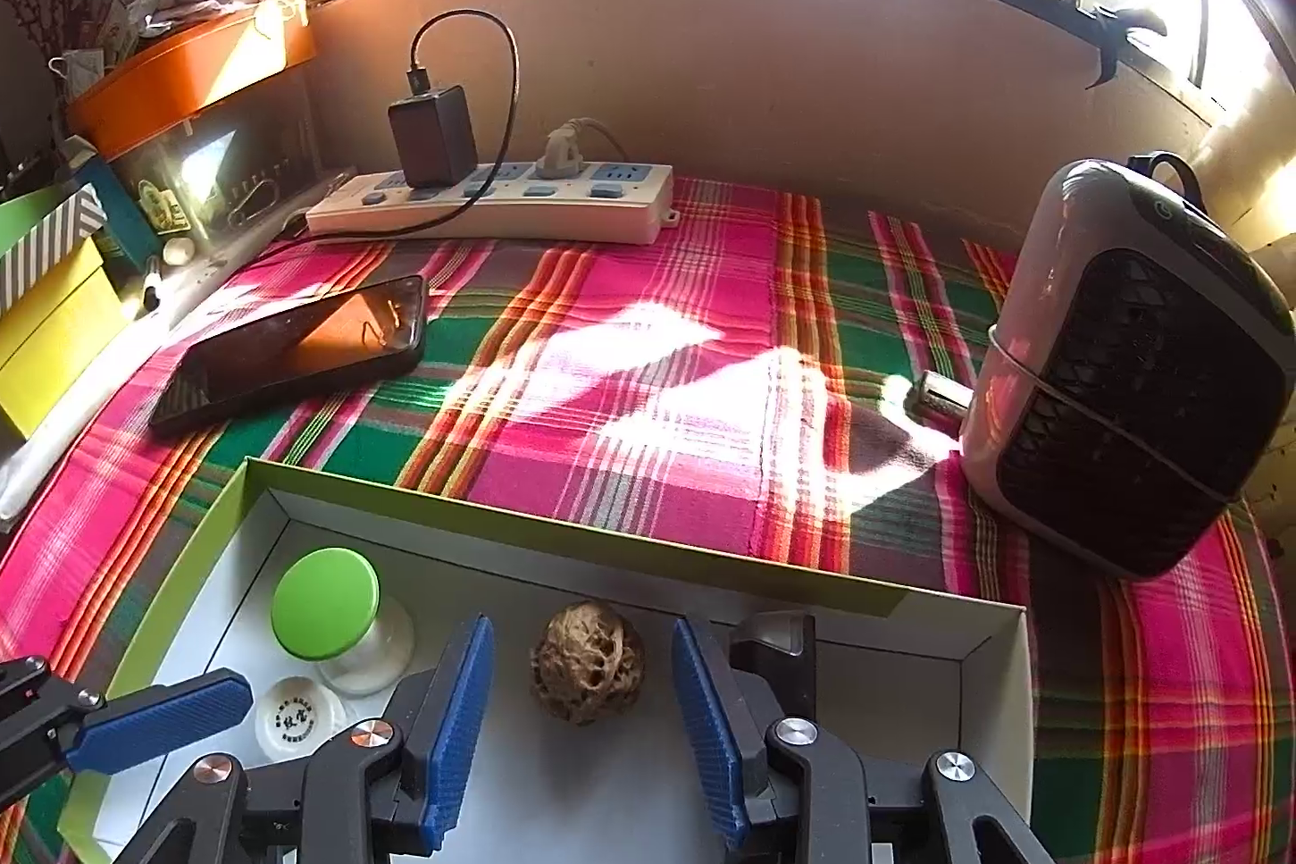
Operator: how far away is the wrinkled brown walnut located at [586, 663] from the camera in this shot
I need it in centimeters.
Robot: Looks like 12 centimeters.
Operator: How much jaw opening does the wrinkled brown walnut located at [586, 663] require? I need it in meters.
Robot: I'd put it at 0.03 meters.
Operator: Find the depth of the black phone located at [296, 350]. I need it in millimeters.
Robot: 238 millimeters or so.
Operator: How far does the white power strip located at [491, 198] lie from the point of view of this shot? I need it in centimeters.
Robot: That's 29 centimeters.
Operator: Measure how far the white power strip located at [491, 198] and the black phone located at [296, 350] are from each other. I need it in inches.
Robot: My estimate is 6 inches.
